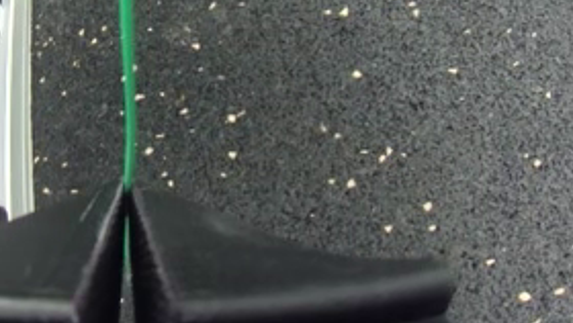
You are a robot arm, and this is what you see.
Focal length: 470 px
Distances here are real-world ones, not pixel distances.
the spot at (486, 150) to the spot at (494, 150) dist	0.5 cm
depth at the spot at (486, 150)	22.6 cm
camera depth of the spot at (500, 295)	20.9 cm
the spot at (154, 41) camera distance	29.8 cm
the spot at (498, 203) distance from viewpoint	21.9 cm
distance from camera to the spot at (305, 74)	26.3 cm
